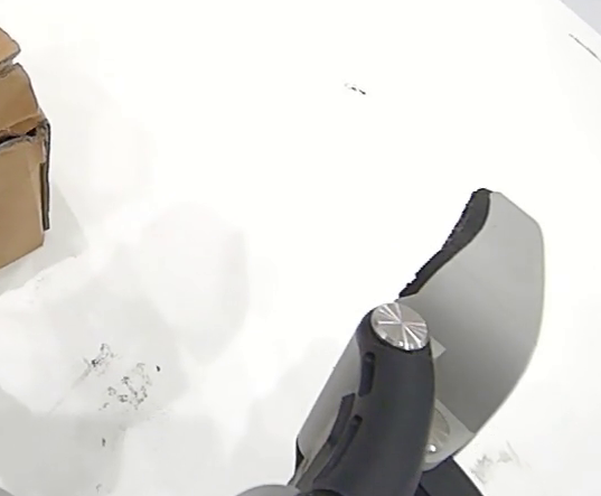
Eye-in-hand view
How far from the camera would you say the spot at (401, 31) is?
I'd estimate 281 mm.
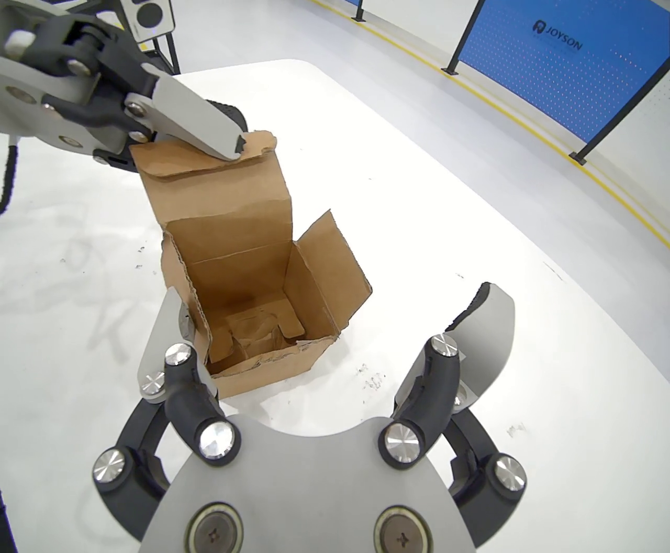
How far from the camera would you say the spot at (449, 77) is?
I'd estimate 2263 mm.
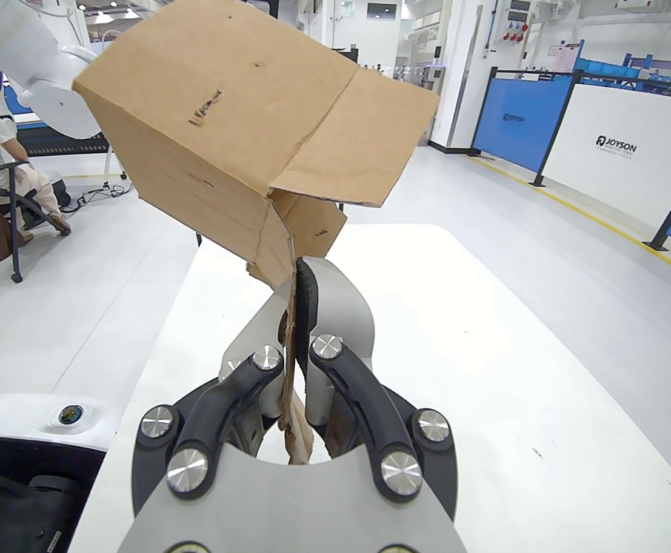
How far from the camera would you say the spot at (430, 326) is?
I'd estimate 458 mm.
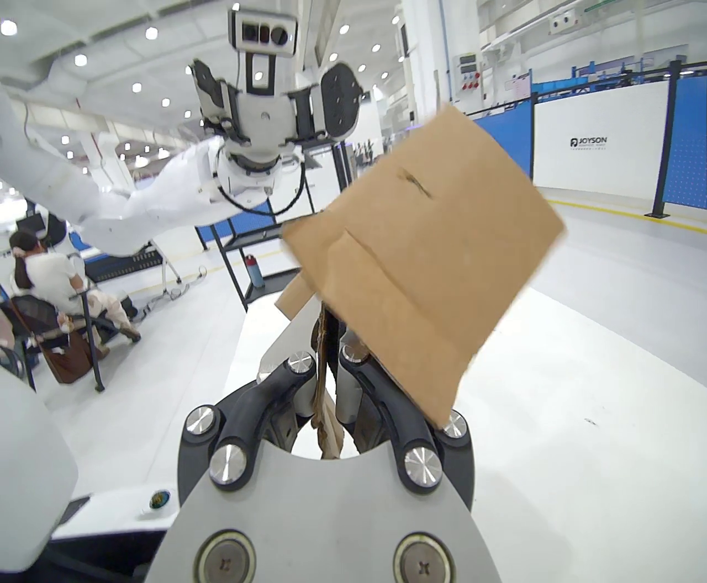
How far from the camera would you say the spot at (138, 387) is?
I'd estimate 1418 mm.
